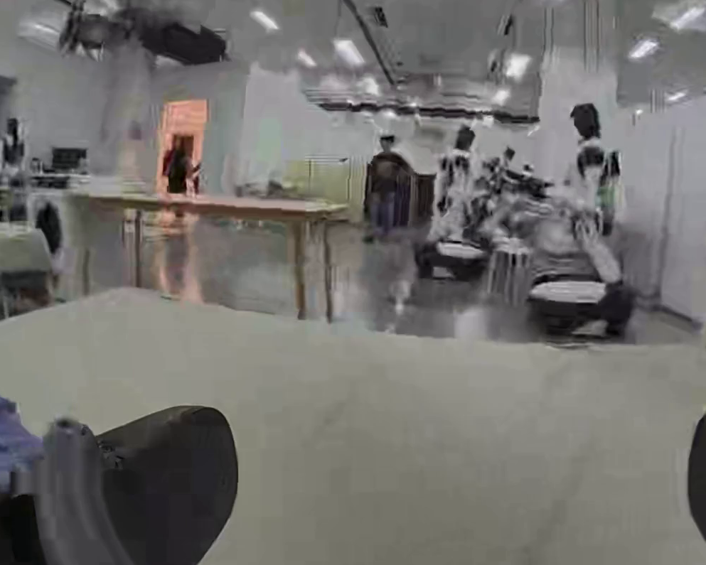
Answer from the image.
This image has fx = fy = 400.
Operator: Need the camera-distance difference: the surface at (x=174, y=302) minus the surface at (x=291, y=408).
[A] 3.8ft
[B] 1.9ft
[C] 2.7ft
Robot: B
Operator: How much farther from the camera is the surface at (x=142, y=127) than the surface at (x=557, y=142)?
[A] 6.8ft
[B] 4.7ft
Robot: A
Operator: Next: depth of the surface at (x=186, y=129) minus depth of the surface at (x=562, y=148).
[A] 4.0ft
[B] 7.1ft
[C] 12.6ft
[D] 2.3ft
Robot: B
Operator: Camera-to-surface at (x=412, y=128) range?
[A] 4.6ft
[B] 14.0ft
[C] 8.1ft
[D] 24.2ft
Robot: D
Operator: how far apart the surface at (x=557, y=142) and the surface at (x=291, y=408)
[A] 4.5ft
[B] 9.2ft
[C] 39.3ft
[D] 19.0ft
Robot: D
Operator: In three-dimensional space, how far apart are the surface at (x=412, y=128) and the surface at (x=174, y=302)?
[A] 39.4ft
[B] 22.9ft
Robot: B
